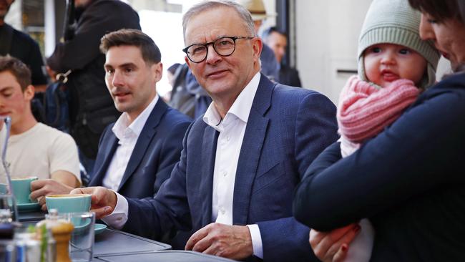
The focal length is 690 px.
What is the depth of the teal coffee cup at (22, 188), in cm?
246.1
